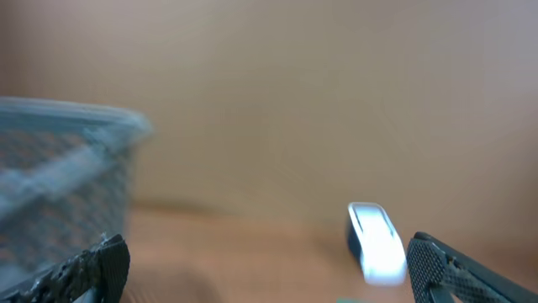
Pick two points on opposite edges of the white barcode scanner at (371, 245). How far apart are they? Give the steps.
Physical span ≈ 9.8 cm
Edges: (353, 255), (396, 233)
Apparent span = √((396 − 353)² + (255 − 233)²) = 48 px
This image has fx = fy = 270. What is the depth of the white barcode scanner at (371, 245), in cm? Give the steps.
Depth = focal length × physical span / apparent span = 270 × 9.8 / 48 = 55.1 cm
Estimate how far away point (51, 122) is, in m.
0.37
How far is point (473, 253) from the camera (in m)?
0.64
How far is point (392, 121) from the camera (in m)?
0.63
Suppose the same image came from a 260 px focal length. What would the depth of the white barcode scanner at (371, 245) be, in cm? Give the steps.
Depth = focal length × physical span / apparent span = 260 × 9.8 / 48 = 53.1 cm
